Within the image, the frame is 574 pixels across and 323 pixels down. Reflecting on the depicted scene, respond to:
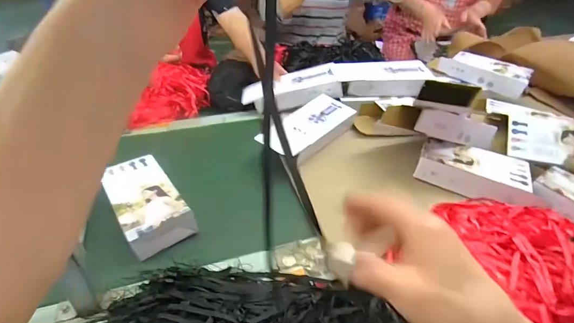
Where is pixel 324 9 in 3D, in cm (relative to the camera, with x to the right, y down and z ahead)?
(13.8, -56.9, 119.6)

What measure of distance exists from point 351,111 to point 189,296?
52.9 cm

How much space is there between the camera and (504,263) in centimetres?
44.8

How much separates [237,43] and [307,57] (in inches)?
8.98

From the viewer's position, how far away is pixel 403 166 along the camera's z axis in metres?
0.722

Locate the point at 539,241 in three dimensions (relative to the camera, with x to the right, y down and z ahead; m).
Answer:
(0.355, 0.112, 0.471)

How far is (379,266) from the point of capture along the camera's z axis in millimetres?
201

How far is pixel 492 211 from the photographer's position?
1.748ft

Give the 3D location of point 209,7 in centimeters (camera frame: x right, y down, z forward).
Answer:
(-26.1, -51.6, 106.4)

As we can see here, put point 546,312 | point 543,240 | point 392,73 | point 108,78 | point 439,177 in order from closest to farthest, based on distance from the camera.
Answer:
point 108,78 < point 546,312 < point 543,240 < point 439,177 < point 392,73

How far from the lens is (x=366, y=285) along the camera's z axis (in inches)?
8.02

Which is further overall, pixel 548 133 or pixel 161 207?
pixel 548 133

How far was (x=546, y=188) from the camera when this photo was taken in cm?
59.2

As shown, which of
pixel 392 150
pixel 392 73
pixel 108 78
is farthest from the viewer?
pixel 392 73

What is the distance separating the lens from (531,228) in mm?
488

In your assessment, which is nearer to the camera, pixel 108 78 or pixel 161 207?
pixel 108 78

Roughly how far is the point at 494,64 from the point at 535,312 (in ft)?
2.507

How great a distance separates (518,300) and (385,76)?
568 mm

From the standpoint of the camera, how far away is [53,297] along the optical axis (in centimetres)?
43.8

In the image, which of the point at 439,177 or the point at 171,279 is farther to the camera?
the point at 439,177

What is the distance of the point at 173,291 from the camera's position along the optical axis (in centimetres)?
44.0

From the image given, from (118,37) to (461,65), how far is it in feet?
3.345

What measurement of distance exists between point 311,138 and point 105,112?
20.99 inches
